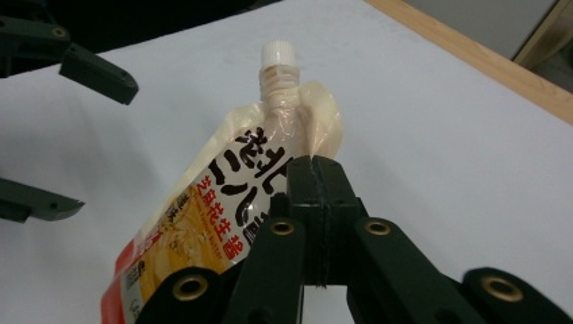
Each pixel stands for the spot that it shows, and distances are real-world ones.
The segment joining point column 145, row 53 and point column 257, row 69 has a length of 12.2 cm.
Point column 533, row 68 and point column 25, row 107 are 178.4 cm apart.
Point column 141, row 20 has a depth from the camera of 42.0 cm.
Measured from the camera, point column 533, row 68 is 133.9 cm away.
